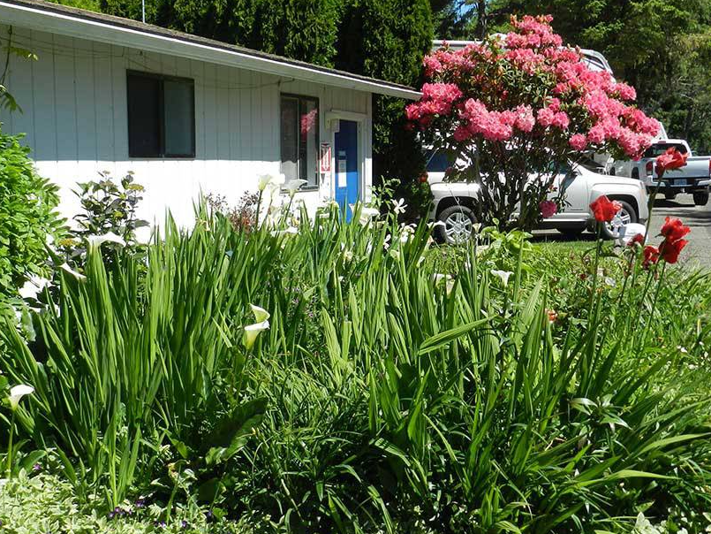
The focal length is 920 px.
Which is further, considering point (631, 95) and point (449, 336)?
point (631, 95)

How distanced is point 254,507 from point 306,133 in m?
9.81

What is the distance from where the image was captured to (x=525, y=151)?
13345 mm

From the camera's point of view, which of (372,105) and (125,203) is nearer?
(125,203)

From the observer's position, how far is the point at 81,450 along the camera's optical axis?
4209 mm

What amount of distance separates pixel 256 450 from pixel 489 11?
39216 millimetres

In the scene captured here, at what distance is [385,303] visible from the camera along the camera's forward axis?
4.56 meters

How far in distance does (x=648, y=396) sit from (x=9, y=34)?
648 cm

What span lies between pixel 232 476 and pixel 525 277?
2.92 m

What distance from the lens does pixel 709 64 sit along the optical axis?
36.4 m

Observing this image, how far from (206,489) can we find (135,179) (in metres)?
6.34

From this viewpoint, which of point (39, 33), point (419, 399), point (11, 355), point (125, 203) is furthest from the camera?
point (39, 33)

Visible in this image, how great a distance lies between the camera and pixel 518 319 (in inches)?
163

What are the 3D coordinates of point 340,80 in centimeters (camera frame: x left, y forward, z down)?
(20, 1243, -252)

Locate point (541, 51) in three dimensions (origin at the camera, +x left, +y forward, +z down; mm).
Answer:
(-2744, 13471, -3167)

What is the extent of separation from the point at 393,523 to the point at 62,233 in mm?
2597

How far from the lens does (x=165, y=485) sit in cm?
404

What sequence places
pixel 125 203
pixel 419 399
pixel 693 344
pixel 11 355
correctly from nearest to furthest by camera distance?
pixel 419 399 < pixel 11 355 < pixel 693 344 < pixel 125 203

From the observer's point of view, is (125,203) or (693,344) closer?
(693,344)

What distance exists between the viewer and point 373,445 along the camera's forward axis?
12.4 ft

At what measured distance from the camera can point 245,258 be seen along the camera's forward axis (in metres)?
4.82

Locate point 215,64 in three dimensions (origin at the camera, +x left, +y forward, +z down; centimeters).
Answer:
(167, 1095, -241)

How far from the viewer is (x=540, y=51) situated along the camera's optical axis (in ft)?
44.2
